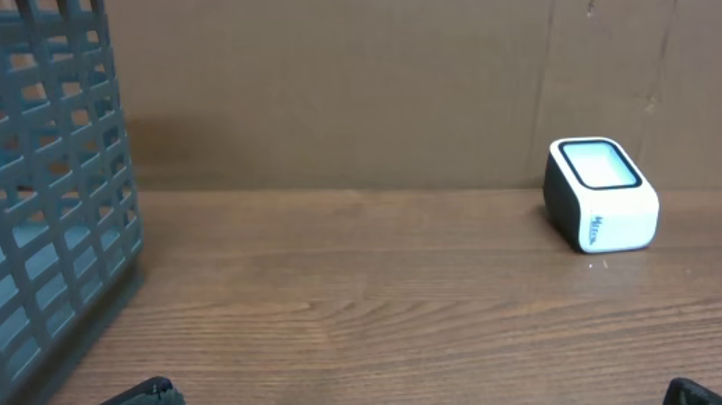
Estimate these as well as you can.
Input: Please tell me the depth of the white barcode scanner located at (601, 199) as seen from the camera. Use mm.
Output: Close to 457mm.
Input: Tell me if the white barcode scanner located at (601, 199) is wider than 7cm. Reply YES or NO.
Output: YES
